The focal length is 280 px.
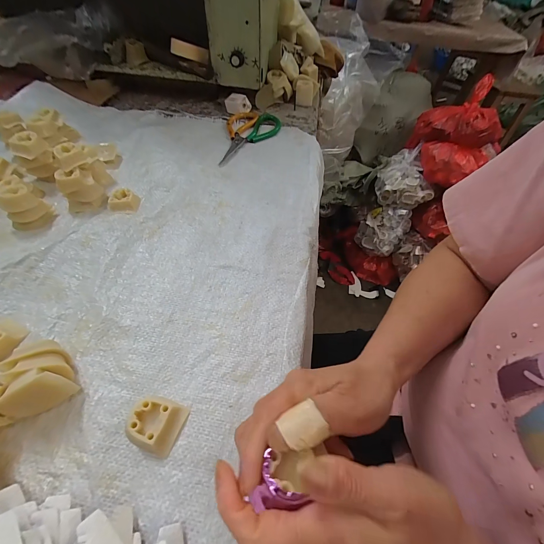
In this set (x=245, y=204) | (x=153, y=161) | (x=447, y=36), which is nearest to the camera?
(x=245, y=204)

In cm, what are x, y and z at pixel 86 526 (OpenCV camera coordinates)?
(-11.7, 16.1, 18.0)

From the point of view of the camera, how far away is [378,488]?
0.138m

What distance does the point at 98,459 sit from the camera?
22.6 cm

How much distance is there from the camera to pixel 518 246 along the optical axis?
0.748 ft

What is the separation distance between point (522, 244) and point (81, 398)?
389mm

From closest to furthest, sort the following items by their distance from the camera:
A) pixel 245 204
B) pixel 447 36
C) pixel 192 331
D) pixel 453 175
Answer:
pixel 192 331 → pixel 245 204 → pixel 453 175 → pixel 447 36

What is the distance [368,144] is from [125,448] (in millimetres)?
1332

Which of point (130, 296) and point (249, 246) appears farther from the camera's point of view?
point (249, 246)

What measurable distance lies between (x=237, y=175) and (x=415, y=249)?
90.3cm

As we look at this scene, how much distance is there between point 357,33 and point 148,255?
126.8 centimetres

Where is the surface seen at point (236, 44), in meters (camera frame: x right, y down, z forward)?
(-0.067, -0.432, 0.540)

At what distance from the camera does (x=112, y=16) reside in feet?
1.935

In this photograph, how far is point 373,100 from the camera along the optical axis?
117.8 centimetres

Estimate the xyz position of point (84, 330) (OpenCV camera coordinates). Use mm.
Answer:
(-192, 60, 291)

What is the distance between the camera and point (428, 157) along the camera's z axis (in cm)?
105.5

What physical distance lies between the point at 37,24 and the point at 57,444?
2.287 feet

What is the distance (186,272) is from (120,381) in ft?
0.438

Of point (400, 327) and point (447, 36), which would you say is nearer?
point (400, 327)

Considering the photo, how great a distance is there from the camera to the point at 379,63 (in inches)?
47.14

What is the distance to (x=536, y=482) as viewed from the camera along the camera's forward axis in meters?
0.164

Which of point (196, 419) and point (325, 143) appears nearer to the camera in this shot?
point (196, 419)

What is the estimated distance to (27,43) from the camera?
540 millimetres
